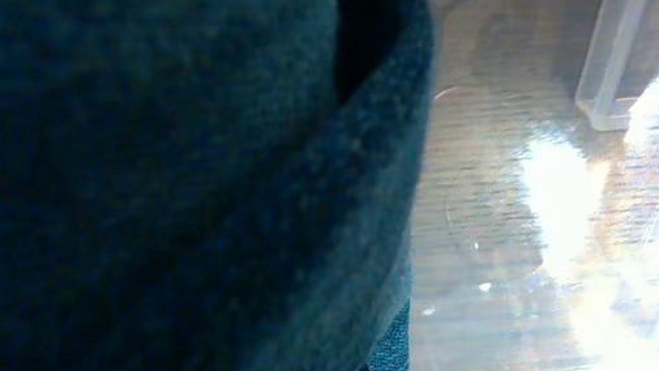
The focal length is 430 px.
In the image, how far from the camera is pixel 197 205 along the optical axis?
0.243ft

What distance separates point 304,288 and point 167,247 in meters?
0.03

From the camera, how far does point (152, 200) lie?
0.07 metres

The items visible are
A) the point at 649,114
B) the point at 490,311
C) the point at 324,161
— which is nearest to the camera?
the point at 324,161

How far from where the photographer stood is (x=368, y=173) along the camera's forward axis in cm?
7.2

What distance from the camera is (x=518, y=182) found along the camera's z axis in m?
0.10

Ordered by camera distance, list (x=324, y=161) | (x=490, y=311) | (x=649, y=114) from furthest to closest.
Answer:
1. (x=490, y=311)
2. (x=649, y=114)
3. (x=324, y=161)

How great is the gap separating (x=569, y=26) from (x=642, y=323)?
0.11 meters

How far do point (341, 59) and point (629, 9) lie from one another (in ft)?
0.18

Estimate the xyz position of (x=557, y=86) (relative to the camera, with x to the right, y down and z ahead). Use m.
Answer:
(0.047, -0.020, 0.087)

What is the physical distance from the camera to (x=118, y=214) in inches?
2.90

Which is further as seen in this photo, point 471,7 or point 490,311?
point 490,311

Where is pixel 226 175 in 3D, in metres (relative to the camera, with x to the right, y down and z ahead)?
(-0.018, -0.002, 0.075)

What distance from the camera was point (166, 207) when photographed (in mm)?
74

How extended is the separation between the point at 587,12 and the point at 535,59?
11 millimetres

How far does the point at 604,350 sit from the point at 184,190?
0.479 feet

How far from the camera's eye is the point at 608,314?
0.425ft

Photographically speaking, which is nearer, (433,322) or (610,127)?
(610,127)

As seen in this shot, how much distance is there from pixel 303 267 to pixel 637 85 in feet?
0.26

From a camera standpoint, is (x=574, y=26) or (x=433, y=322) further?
(x=433, y=322)

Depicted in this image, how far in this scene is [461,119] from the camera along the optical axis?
0.09 m

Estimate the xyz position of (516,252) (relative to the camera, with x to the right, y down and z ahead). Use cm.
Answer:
(5.0, 1.8, 11.2)

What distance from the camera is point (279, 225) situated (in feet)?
0.22
